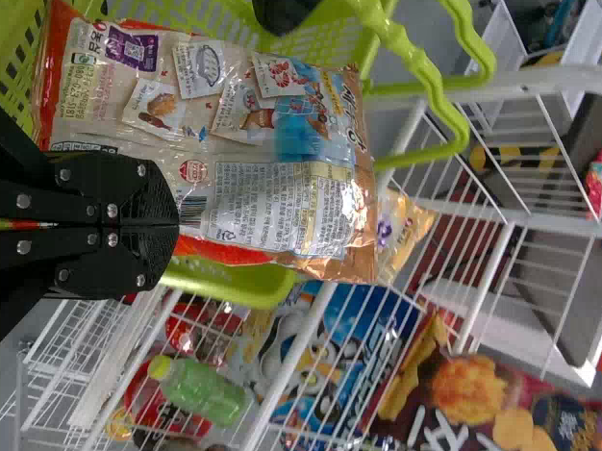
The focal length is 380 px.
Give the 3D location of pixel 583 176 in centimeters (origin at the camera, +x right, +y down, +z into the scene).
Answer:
(81.5, -14.2, 107.3)

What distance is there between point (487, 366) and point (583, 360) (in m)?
1.28

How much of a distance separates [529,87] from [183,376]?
52.5 cm

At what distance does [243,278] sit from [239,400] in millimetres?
324

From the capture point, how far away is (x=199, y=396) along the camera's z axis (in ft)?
1.76

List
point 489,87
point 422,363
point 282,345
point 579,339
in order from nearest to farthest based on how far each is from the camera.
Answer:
point 489,87
point 422,363
point 282,345
point 579,339

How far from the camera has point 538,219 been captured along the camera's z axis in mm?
489

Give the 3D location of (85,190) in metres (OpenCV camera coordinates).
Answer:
(-0.066, -0.011, 0.115)

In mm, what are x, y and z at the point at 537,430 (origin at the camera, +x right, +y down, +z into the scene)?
(214, 187, 340)

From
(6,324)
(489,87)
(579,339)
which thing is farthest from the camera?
(579,339)

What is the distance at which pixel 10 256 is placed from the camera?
0.295 ft

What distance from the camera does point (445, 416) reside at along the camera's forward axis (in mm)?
367

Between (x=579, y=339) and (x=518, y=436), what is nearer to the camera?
(x=518, y=436)

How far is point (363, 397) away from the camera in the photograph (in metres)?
0.47

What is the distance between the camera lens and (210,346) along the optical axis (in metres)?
0.61

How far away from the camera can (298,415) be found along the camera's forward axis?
0.49m

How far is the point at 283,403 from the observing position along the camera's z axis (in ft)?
1.67

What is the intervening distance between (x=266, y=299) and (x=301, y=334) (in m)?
0.04

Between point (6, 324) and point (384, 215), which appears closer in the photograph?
point (6, 324)

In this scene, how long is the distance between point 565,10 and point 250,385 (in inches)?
102.11

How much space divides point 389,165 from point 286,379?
0.659ft

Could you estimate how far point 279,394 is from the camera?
1.065ft
